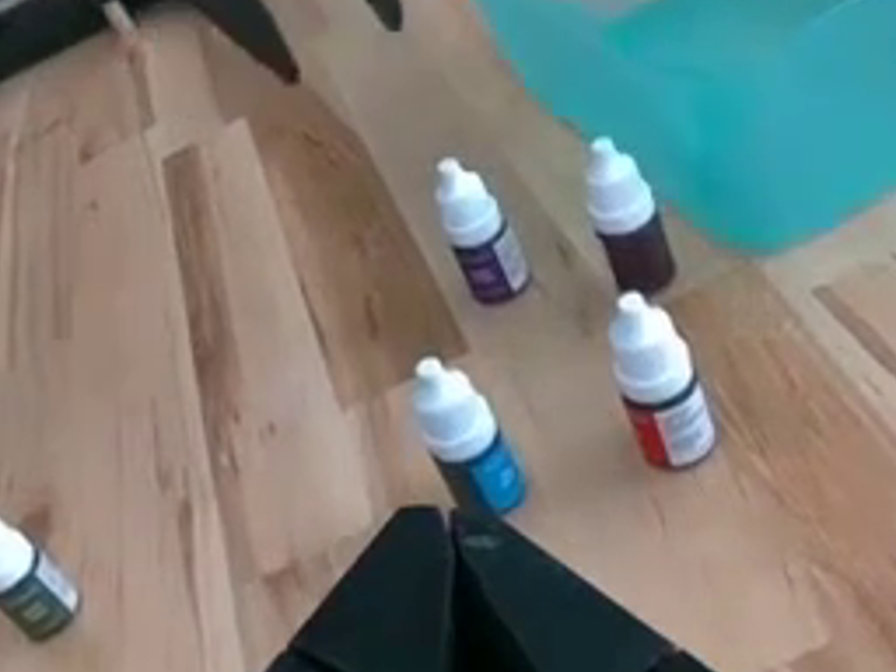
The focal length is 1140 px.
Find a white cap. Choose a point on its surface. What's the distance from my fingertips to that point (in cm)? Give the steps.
Where the fingertips would meet: pixel (459, 549), depth ≈ 10.9 cm
White cap: pixel (652, 351), depth ≈ 26.1 cm
Forward = object depth − fingertip depth = 26.1 − 10.9 = 15.2 cm
Right of the fingertips ≈ 5.9 cm
Down from the fingertips ≈ -1.9 cm
Total distance = √(forward² + right² + down²) = √(15.2² + 5.9² + (-1.9)²) = 16.4 cm
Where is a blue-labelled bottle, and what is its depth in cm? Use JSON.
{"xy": [481, 470], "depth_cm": 28.1}
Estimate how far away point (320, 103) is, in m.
0.51
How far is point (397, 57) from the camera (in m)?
0.52
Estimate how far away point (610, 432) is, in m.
0.30
